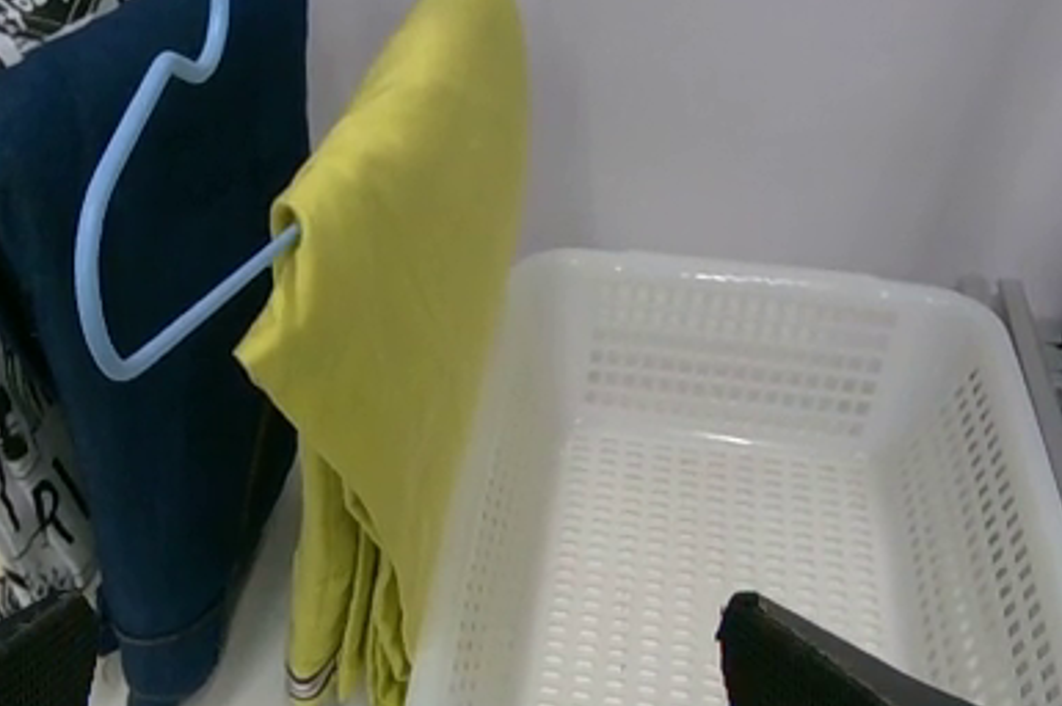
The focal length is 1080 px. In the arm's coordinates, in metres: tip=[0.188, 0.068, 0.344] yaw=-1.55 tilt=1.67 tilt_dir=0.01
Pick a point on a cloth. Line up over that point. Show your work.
Cloth: pixel (365, 346)
Going straight down, the gripper lands: below the image
Offset right in the image ≈ -0.016 m
Offset up in the image ≈ 0.147 m
Image right, in the arm's axes = (cos(yaw), sin(yaw)) = (cos(-1.55), sin(-1.55)) = (0.021, -1.000)
Image up, in the arm's axes = (-sin(yaw), cos(yaw)) = (1.000, 0.021)
Move = offset right · image right + offset up · image up = -0.016 · (0.021, -1.000) + 0.147 · (1.000, 0.021) = (0.147, 0.019) m
Target = tip + move = (0.188, 0.068) + (0.147, 0.019) = (0.335, 0.087) m
Length of the move = √(0.147² + 0.019²) = 0.148 m
Already lined up (within 0.02 m)? 0.148 ≥ 0.02, so no
